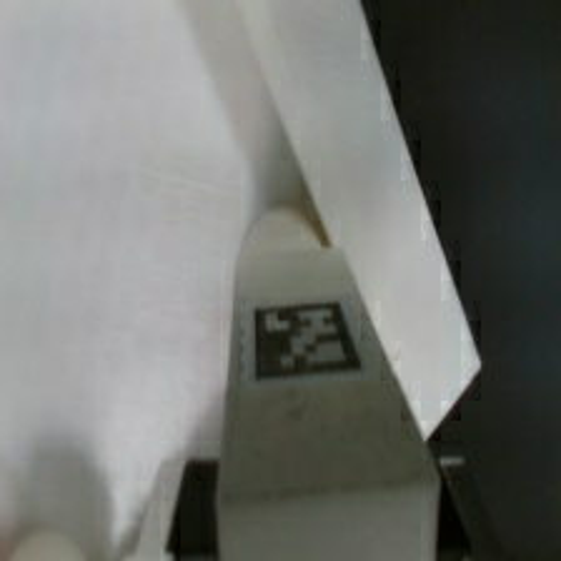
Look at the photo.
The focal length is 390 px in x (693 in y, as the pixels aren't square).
The spot at pixel 454,371 sits 12.8 centimetres from the camera.
The camera sees the spot at pixel 221,61 at a depth of 12.9 centimetres.
The estimated depth of the spot at pixel 169,354 from the camera is 14.4 centimetres.
